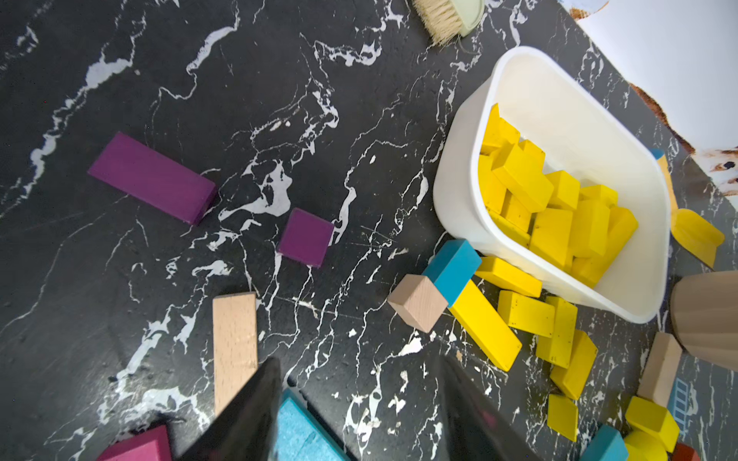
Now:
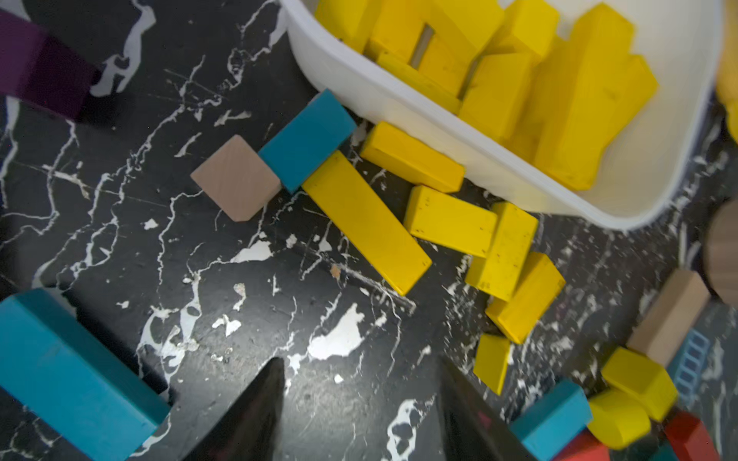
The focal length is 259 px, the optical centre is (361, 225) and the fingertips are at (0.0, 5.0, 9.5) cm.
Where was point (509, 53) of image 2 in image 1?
[558, 209]
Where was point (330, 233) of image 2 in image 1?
[455, 328]
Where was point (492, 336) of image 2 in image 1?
[557, 395]
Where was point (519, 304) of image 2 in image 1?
[574, 370]
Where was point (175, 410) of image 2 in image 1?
out of view
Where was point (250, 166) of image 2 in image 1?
[433, 296]
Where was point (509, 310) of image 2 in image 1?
[569, 375]
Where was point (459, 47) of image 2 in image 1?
[529, 205]
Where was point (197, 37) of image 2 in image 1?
[378, 203]
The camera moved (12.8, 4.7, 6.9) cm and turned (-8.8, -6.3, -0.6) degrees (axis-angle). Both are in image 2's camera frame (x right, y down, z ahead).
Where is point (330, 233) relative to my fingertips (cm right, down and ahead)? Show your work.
Same point in image 1: (455, 328)
Lens distortion: small
Without the rotation = (455, 328) rotated by (8.8, 6.3, 0.6) degrees = (482, 289)
Disparity in x = 482 − 330 = 152 px
Pixels from centre = 482 − 361 = 121 px
Depth = (focal length × move right − pixels from centre × move ahead) / disparity = (259 × 12.8 − 121 × 6.9) / 152 = (3315.2 − 834.9) / 152 = 2480.3 / 152 = 16.3 cm
Right of the camera = (x − centre x) × depth / focal length = (330 − 361) × 16.3 / 259 = -2.0 cm
Down from the camera = (y − centre y) × depth / focal length = (233 − 225) × 16.3 / 259 = 0.5 cm
From the fingertips = (right, down, depth) − fingertips = (-2.0, 0.5, 16.3) − (0.0, 5.0, 9.5) = (-2.0, -4.5, 6.8) cm
Between the fingers? no
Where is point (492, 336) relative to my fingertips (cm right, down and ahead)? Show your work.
Same point in image 1: (557, 395)
Lens distortion: small
Without the rotation = (557, 395) rotated by (8.8, 6.3, 0.6) degrees = (584, 357)
Disparity in x = 584 − 492 = 92 px
Pixels from centre = 584 − 361 = 223 px
Depth = (focal length × move right − pixels from centre × move ahead) / disparity = (259 × 12.8 − 223 × 6.9) / 92 = (3315.2 − 1538.7) / 92 = 1776.5 / 92 = 19.3 cm
Right of the camera ≈ 9.8 cm
Down from the camera ≈ 7.8 cm
From the fingertips = (right, down, depth) − fingertips = (9.8, 7.8, 19.3) − (0.0, 5.0, 9.5) = (9.8, 2.8, 9.8) cm
Between the fingers? no
